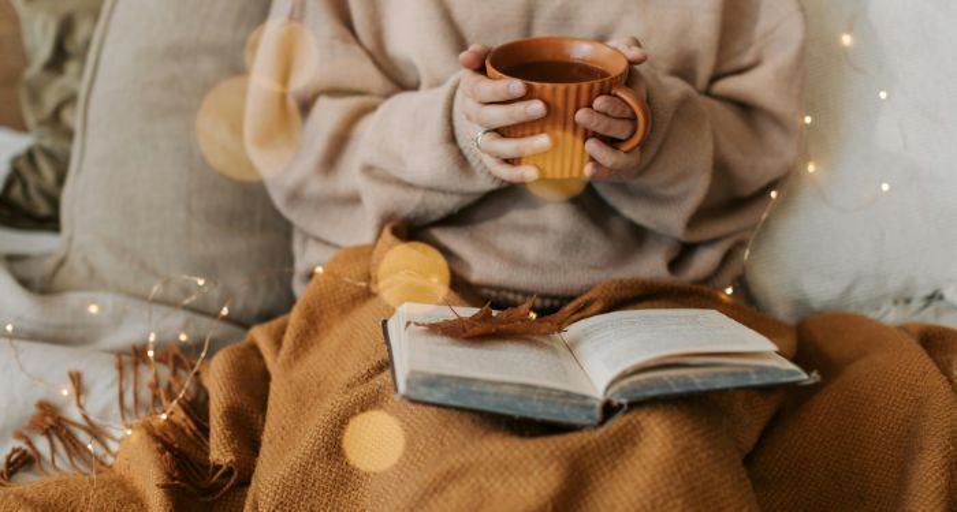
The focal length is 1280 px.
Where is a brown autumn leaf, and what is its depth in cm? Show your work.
Location: (501, 322)
Edges: (406, 325), (566, 320)
Span in the image = sqrt((566 - 406)^2 + (325 - 320)^2) = 160 px
Actual span ≈ 10.3 cm
Distance = focal length * actual span / span in the image = 1280 * 10.3 / 160 = 82.4 cm
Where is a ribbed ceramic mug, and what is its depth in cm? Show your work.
Location: (565, 96)
Edges: (531, 38), (622, 150)
Span in the image = sqrt((622 - 531)^2 + (150 - 38)^2) = 144 px
Actual span ≈ 9.7 cm
Distance = focal length * actual span / span in the image = 1280 * 9.7 / 144 = 86.2 cm
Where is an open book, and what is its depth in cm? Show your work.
Location: (580, 361)
Edges: (395, 369), (793, 365)
Span in the image = sqrt((793 - 395)^2 + (369 - 365)^2) = 398 px
Actual span ≈ 24.0 cm
Distance = focal length * actual span / span in the image = 1280 * 24.0 / 398 = 77.2 cm
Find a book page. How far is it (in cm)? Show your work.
Location: (654, 340)
Edges: (572, 346), (769, 340)
Span in the image = sqrt((769 - 572)^2 + (346 - 340)^2) = 197 px
Actual span ≈ 12.3 cm
Distance = focal length * actual span / span in the image = 1280 * 12.3 / 197 = 79.9 cm
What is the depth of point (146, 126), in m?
1.100
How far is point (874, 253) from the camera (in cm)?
104.0
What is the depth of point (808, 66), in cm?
105.8
